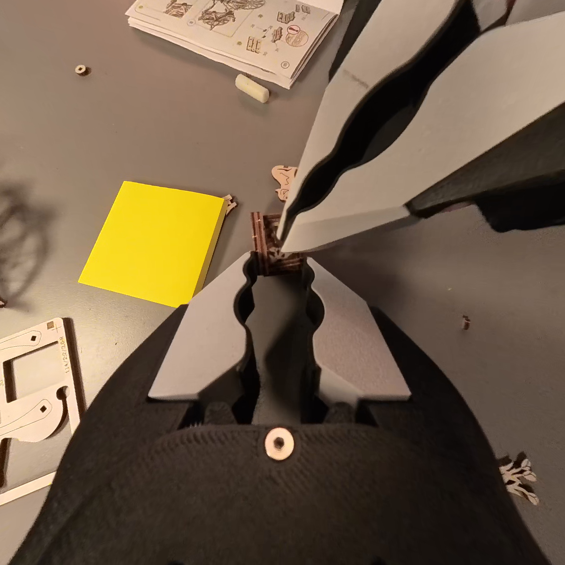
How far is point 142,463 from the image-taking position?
0.047 m

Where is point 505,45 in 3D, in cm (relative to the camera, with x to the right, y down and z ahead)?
(4.8, -5.1, 5.1)

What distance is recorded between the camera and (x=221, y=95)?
192 millimetres

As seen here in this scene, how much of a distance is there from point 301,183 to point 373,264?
0.081 m

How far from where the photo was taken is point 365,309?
93 millimetres

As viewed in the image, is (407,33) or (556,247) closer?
(407,33)

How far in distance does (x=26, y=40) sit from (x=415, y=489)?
1.321ft

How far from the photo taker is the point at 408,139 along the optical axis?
0.067m

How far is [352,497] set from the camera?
0.043m

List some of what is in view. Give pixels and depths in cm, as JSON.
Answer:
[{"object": "small dark wooden crate", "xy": [265, 237], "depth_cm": 13.6}, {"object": "instruction booklet", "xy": [232, 27], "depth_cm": 19.6}]

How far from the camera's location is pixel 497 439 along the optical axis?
0.128 m

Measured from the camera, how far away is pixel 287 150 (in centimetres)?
17.7

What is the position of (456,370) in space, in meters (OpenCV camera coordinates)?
(0.101, 0.051, 0.137)

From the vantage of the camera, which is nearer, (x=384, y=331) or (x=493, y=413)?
(x=384, y=331)

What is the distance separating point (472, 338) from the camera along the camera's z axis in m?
0.140

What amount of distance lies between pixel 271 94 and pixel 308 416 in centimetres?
23.5

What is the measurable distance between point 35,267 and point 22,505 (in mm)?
140

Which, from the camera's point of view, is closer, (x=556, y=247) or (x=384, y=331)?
(x=384, y=331)
